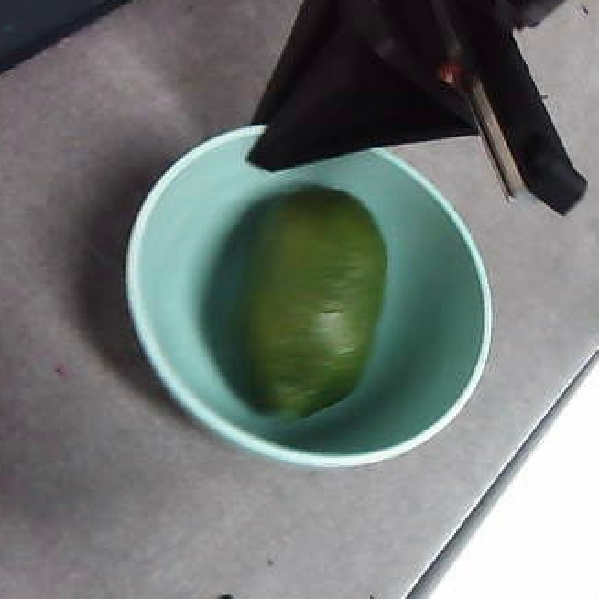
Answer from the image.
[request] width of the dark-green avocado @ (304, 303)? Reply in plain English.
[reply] The dark-green avocado @ (304, 303) is roughly 4.7 cm across.
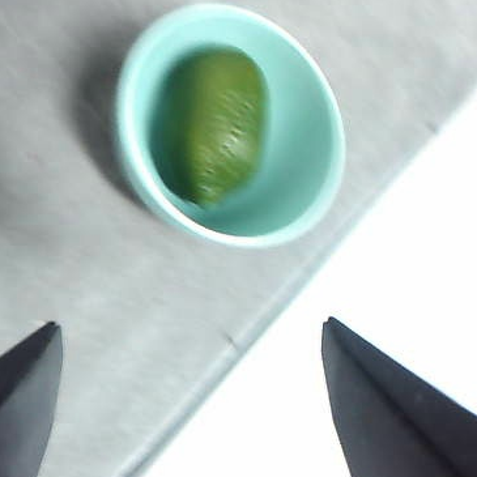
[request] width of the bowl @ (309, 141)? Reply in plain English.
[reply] The bowl @ (309, 141) is roughly 12.4 cm across.
